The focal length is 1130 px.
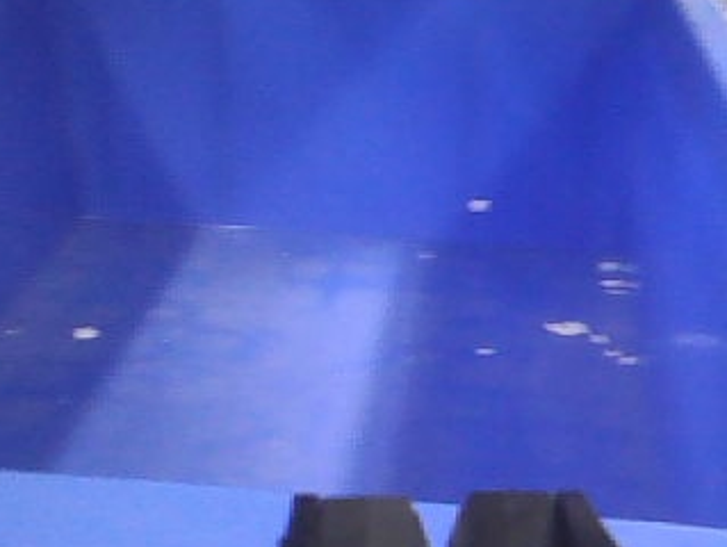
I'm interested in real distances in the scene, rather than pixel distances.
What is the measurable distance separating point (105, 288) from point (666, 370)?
0.287 m

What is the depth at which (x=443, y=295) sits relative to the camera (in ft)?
1.925

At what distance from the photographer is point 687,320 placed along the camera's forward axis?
434mm

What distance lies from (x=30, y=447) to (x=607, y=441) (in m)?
0.238

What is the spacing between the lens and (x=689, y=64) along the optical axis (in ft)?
1.489

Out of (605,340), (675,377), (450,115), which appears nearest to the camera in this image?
(675,377)

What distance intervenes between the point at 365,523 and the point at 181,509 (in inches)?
3.44

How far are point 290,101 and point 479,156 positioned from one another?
0.108 meters

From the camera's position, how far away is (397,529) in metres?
0.101

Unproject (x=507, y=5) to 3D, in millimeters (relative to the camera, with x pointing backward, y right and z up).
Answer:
(-585, 75, 140)

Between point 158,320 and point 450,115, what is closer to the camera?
point 158,320

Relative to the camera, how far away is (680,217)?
45.6cm

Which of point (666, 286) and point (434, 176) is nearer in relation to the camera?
point (666, 286)

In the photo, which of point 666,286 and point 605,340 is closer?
point 666,286

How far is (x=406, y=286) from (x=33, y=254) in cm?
19.3

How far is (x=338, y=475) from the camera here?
0.457 m

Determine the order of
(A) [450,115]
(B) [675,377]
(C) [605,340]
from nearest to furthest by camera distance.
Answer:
1. (B) [675,377]
2. (C) [605,340]
3. (A) [450,115]

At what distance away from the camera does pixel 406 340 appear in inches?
21.59

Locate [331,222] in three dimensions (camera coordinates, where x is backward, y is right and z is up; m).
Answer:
(-0.646, -0.018, 0.029)

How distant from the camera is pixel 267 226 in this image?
2.141 ft

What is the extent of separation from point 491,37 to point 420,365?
18.4cm

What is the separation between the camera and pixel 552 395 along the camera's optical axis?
507mm

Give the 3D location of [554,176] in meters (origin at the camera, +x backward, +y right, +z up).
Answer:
(-0.619, 0.106, 0.054)
